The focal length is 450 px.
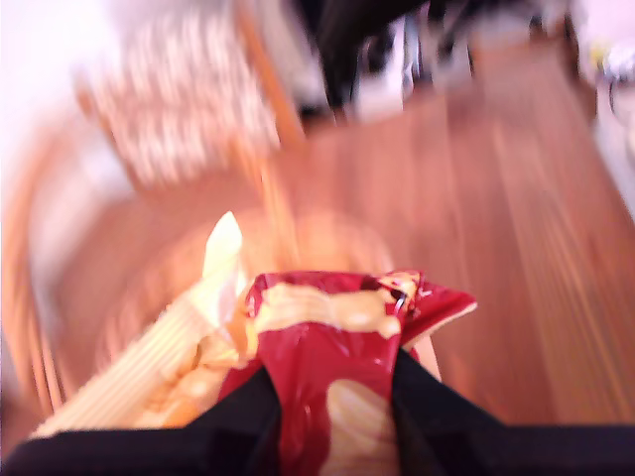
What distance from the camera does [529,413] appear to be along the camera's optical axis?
0.29m

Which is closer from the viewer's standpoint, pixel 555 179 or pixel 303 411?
pixel 303 411

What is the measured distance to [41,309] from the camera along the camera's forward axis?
0.56 m

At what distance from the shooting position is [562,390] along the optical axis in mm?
293

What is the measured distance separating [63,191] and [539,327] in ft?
2.31

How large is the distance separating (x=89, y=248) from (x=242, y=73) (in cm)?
34.2

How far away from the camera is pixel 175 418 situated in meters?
0.09

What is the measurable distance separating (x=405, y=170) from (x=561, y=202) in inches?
6.62

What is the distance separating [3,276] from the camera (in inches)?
20.43

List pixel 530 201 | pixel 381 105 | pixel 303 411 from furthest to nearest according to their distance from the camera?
pixel 381 105, pixel 530 201, pixel 303 411

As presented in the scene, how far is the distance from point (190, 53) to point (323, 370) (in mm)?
659

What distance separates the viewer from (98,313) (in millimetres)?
552

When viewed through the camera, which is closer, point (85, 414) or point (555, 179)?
point (85, 414)

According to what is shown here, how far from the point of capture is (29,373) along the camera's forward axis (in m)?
0.53

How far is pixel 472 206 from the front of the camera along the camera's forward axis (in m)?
0.43

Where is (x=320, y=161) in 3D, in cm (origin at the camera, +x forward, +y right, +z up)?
(58.6, -0.4, 10.8)

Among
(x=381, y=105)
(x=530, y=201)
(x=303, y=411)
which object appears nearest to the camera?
(x=303, y=411)

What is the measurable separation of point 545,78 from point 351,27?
411 mm

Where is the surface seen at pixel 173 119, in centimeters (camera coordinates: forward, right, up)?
(71.1, -23.9, 19.6)

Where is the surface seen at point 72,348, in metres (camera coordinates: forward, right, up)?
(0.526, -0.293, -0.123)

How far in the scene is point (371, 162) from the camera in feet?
1.78

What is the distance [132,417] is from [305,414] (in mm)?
37

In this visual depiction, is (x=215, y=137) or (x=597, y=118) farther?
(x=215, y=137)
